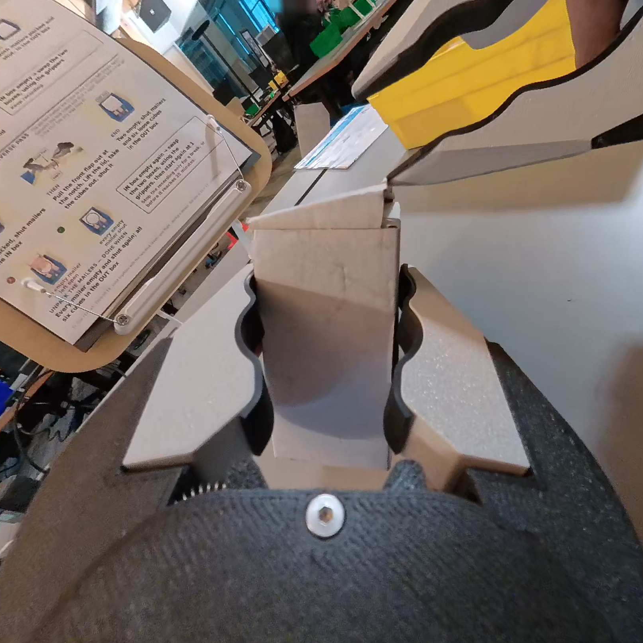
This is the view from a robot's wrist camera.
From the lens, pixel 49,233 is about 319 mm away.
The vector from pixel 162,388 to pixel 517,422 has a length of 80 mm.
The z-distance from the camera to pixel 169,124 is 351 mm.
